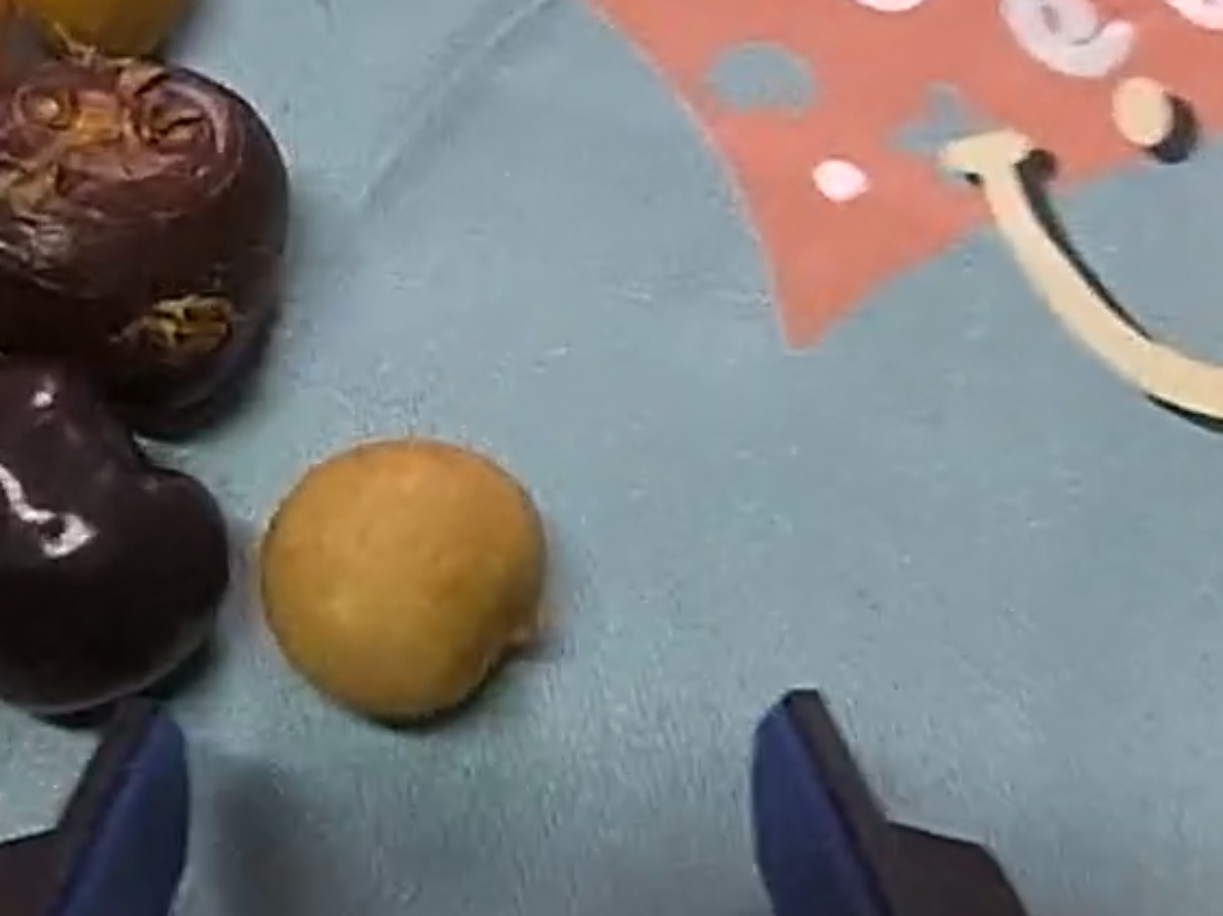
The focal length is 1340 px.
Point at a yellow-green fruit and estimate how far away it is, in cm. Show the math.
Pixel: (401, 562)
Edges: (299, 671), (506, 472)
Apparent span = √((506 - 299)² + (671 - 472)²) = 287 px
Physical span ≈ 2.8 cm
Distance from the camera = focal length · physical span / apparent span = 1340 · 2.8 / 287 = 13.1 cm
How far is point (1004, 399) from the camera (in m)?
0.153
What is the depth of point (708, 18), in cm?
18.2
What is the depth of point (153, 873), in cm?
10.0
